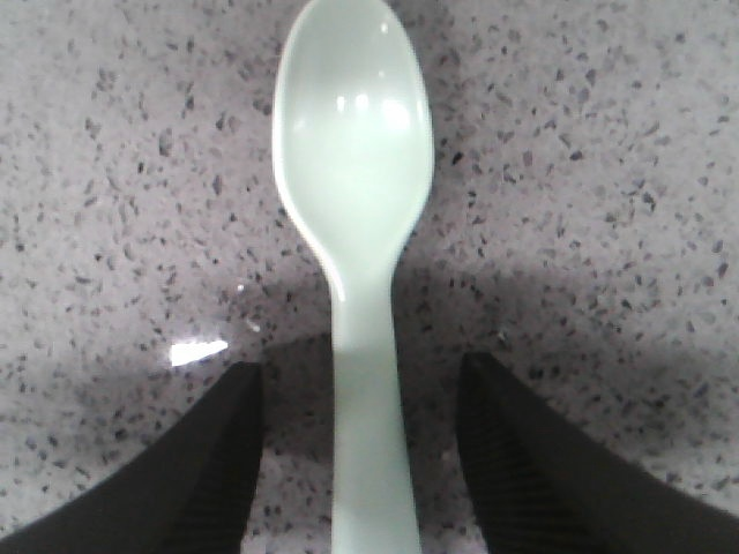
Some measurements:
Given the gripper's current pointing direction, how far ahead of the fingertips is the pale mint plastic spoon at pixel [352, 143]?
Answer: 1.6cm
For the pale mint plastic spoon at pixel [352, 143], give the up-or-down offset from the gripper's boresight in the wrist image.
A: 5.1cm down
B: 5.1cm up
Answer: B
